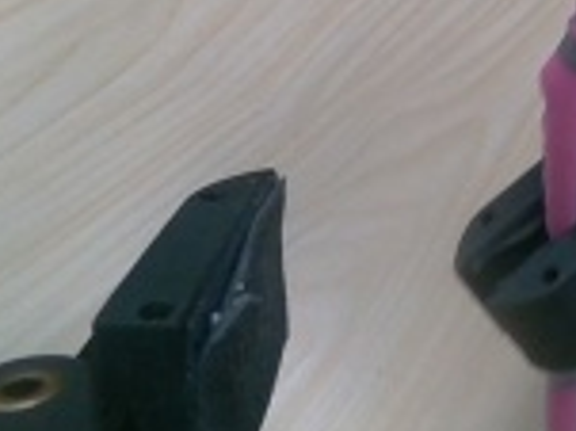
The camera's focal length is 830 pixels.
camera-to-point at column 135, row 204 distance: 29 cm
3D distance between the point at column 417, row 135 and the point at column 440, row 394: 11 cm
the point at column 440, row 394 camera depth: 27 cm
